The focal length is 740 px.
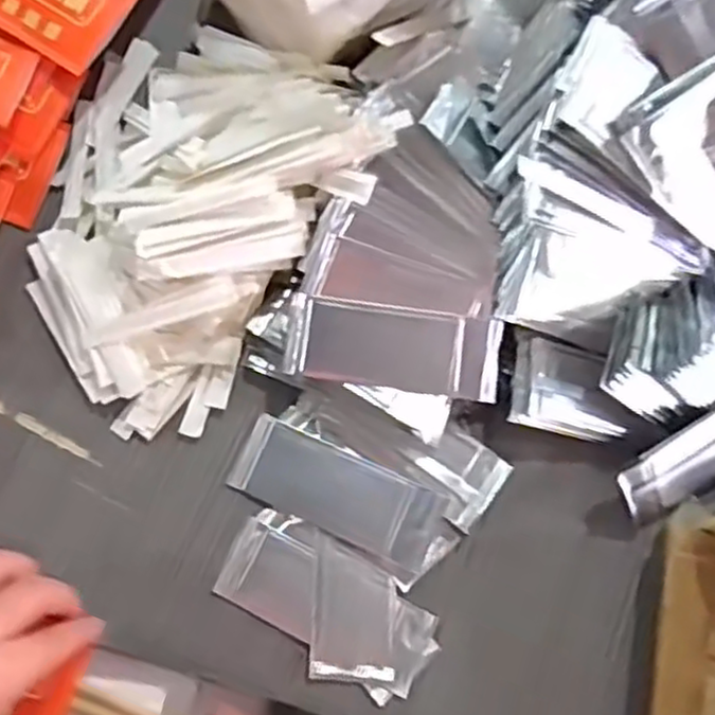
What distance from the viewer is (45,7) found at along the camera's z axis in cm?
44.8

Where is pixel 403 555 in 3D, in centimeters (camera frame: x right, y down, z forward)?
(2.2, 11.5, 44.7)

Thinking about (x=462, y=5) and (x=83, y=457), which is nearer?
(x=83, y=457)

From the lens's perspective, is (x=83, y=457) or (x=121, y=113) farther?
(x=121, y=113)

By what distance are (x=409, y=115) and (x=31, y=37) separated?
24.9cm

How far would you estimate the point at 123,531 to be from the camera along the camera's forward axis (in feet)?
1.385

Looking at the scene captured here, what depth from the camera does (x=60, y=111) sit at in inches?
18.17

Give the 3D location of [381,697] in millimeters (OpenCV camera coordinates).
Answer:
(10, 193, 433)

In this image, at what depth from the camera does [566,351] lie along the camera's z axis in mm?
488

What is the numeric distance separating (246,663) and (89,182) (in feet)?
1.033

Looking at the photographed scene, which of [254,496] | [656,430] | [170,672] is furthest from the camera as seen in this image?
[656,430]

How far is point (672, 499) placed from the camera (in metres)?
0.491

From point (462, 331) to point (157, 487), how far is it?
204 mm

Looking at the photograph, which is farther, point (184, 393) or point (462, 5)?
point (462, 5)

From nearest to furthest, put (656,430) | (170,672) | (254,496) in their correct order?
(170,672), (254,496), (656,430)

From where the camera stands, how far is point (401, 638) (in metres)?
0.442

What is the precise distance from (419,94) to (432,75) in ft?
0.049

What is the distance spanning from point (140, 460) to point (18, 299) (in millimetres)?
131

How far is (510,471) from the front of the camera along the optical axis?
1.550ft

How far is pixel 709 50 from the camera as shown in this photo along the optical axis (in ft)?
1.428

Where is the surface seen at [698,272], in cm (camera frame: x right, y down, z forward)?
(19.1, -5.0, 48.1)

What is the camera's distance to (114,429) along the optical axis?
0.434m

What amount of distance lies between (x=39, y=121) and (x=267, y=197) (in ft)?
0.557
